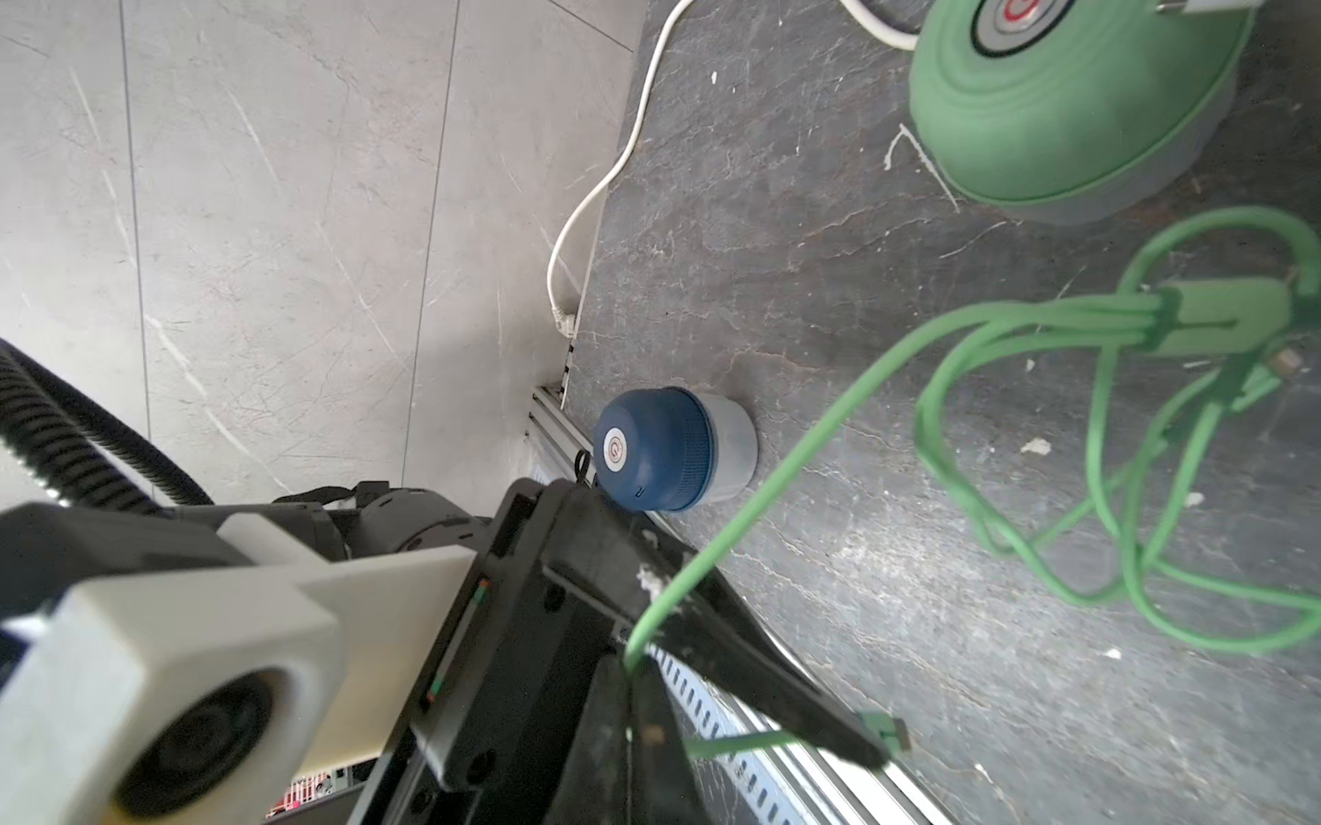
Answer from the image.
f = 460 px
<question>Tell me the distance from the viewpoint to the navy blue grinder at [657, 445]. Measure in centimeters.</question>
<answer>31.8 cm.</answer>
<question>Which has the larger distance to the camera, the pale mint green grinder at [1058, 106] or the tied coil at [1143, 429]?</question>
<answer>The tied coil.</answer>
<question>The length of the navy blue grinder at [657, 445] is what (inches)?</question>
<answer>5.1 in.</answer>
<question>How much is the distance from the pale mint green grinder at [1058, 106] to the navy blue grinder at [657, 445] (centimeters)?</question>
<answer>23.7 cm.</answer>
